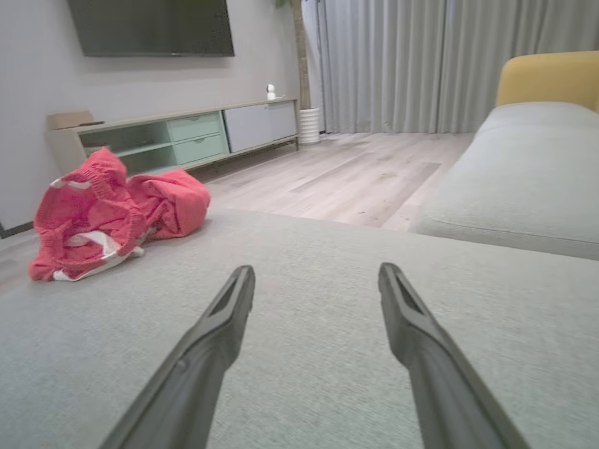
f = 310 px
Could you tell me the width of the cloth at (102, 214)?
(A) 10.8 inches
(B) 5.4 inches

(B)

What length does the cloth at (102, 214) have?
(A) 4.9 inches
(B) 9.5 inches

(B)

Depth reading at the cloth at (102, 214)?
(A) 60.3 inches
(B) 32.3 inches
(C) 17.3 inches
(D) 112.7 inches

(C)

